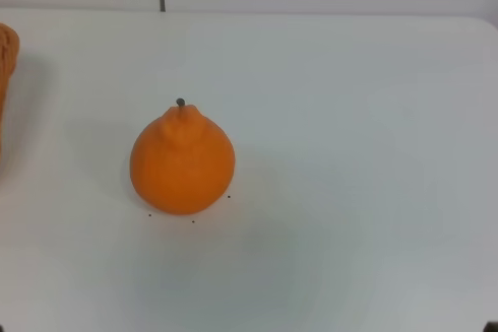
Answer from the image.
depth of the orange
In centimeters, please. No need to be exact. Format: JSON
=> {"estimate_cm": 45}
Give me the width of the orange, please. In centimeters, please. No need to be exact. Format: JSON
=> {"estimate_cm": 8}
